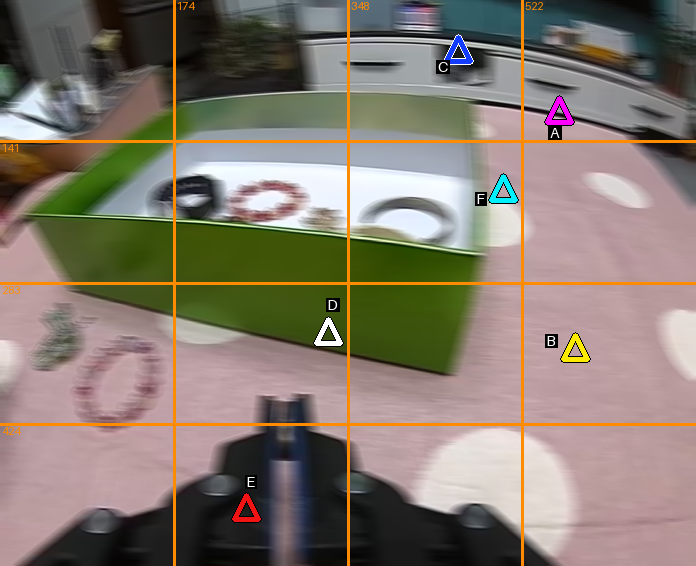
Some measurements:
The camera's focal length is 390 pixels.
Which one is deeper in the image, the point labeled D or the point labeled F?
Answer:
point labeled F
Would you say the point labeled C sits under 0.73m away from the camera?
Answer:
no
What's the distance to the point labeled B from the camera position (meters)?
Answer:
0.190
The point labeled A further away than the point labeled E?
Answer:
yes
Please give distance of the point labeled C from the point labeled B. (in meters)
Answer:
1.792
